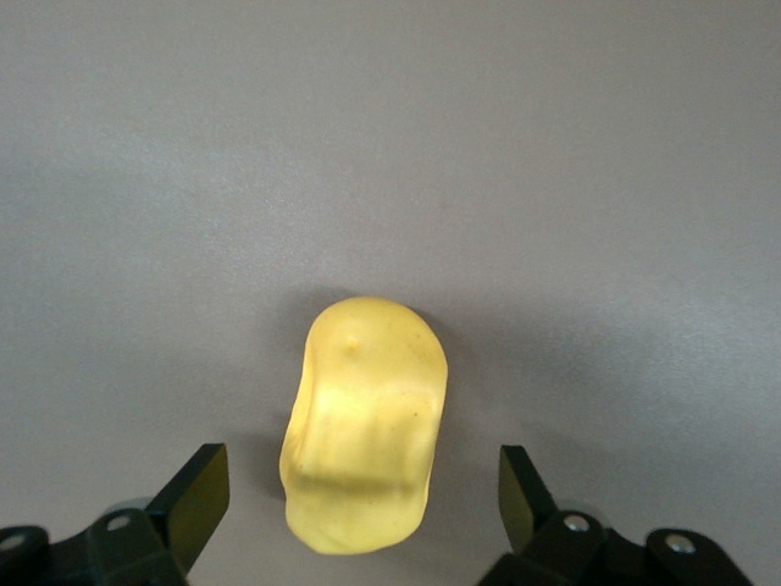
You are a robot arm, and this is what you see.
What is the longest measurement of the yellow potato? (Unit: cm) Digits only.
7.8

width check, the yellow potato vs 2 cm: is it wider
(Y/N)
Y.

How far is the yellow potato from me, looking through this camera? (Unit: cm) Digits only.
14.4

